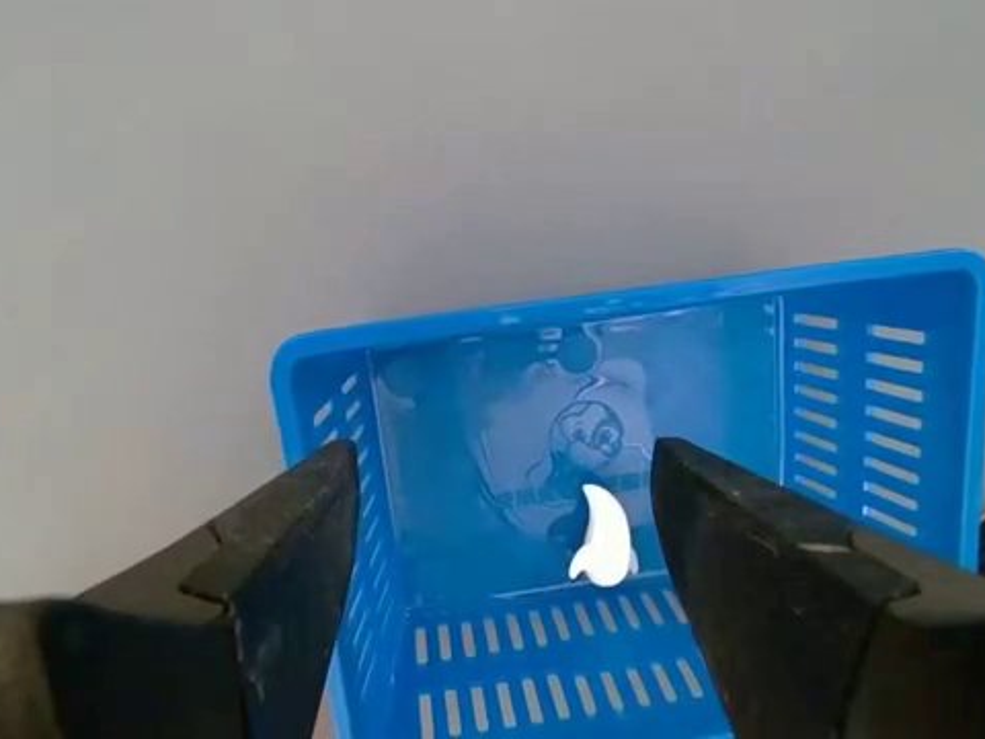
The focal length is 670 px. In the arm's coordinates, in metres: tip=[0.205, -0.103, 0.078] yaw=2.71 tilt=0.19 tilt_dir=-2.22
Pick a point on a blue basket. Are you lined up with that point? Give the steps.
Blue basket: at (811, 366)
Going straight down, the gripper lands at: (461, 383)
Error right in the picture ≈ 0.099 m
Error up in the picture ≈ 0.006 m
Picture right, in the arm's axes = (cos(yaw), sin(yaw)) = (cos(2.71), sin(2.71)) = (-0.908, 0.418)
Picture up, in the arm's axes = (-sin(yaw), cos(yaw)) = (-0.418, -0.908)
Move = error right × picture right + error up × picture up = 0.099 × (-0.908, 0.418) + 0.006 × (-0.418, -0.908) = (-0.092, 0.036) m
New position = tip + move = (0.205, -0.103) + (-0.092, 0.036) = (0.113, -0.067) m
Length of the move = √((-0.092)² + 0.036²) = 0.099 m
Lined up (within 0.02 m)? 0.099 ≥ 0.02, so no
